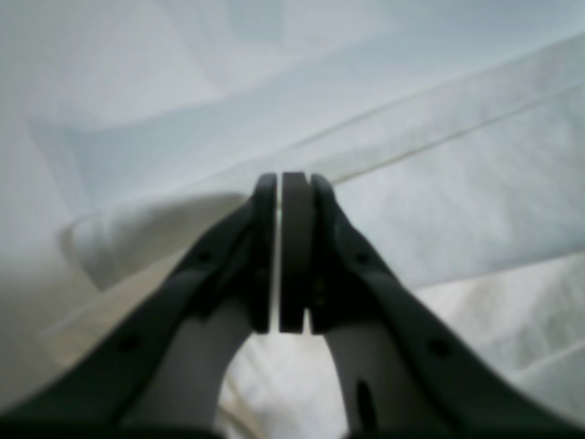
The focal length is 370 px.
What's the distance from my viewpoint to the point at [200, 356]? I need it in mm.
Around 76 mm
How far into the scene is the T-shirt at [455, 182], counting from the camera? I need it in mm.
Around 155 mm
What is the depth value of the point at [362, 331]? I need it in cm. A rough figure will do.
Around 8 cm
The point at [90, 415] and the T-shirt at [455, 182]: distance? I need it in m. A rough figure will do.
Around 0.15 m
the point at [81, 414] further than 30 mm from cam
Yes
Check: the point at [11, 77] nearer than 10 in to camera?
Yes
